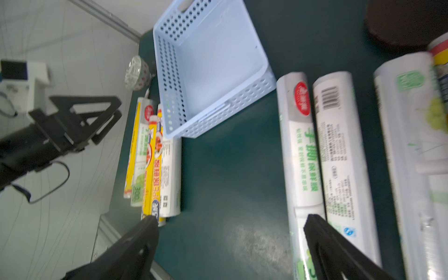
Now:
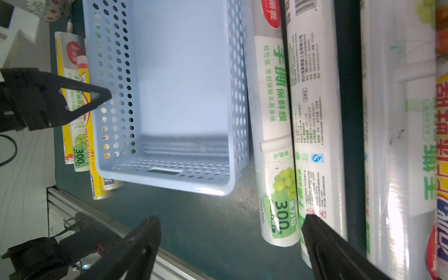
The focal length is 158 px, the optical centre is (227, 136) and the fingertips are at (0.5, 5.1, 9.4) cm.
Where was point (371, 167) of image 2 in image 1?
[407, 249]
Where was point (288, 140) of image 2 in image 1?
[321, 209]
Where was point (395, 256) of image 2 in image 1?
out of view
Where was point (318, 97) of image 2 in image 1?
[346, 176]
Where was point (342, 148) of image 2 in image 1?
[375, 226]
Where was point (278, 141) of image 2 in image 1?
[310, 208]
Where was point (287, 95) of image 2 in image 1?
[318, 168]
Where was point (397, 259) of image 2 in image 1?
out of view
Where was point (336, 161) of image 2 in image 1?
[369, 237]
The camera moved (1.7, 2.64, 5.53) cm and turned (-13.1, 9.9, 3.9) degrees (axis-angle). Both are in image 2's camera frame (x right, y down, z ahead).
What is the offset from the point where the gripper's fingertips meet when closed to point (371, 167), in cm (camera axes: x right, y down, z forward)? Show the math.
Match in image 1: (407, 249)
Lens distortion: small
With the camera's turn undone = (407, 249) rotated by (13.1, -9.9, -3.9) degrees = (345, 181)
Shift in x = 345 − 371 = -26 px
Pixels from centre = 345 − 227 = 118 px
Depth = (focal length × move right − pixels from centre × move ahead) / shift = (158 × 1.7 − 118 × 5.53) / (-26) = (268.6 − 652.54) / (-26) = -383.94 / (-26) = 14.8 cm
Right of the camera ≈ 13.5 cm
Down from the camera ≈ 2.7 cm
From the fingertips = (right, down, depth) − fingertips = (13.5, 2.7, 14.8) − (0.5, 5.1, 9.4) = (13.0, -2.4, 5.4) cm
Between the fingers? no
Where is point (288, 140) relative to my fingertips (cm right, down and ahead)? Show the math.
Match in image 1: (321, 209)
Lens distortion: small, but non-square pixels can throw off triangulation
Depth by eye ≈ 18.7 cm
Right of the camera = (x − centre x) × depth / focal length = (288 − 227) × 18.7 / 158 = 7.2 cm
Down from the camera = (y − centre y) × depth / focal length = (140 − 136) × 18.7 / 158 = 0.5 cm
From the fingertips = (right, down, depth) − fingertips = (7.2, 0.5, 18.7) − (0.5, 5.1, 9.4) = (6.7, -4.6, 9.3) cm
Between the fingers? no
